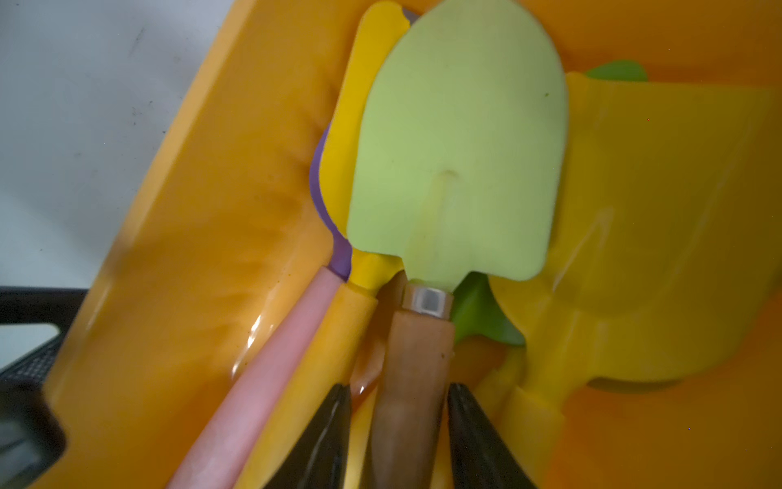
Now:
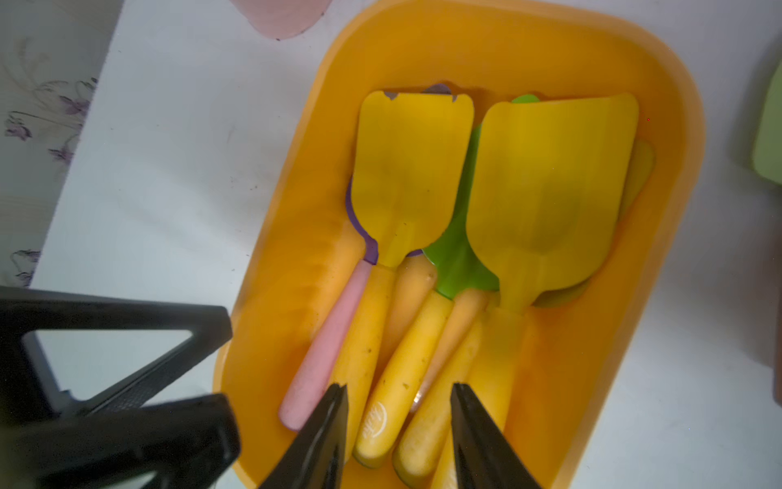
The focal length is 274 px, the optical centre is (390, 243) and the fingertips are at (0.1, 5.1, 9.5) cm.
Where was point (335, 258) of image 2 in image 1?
[285, 253]
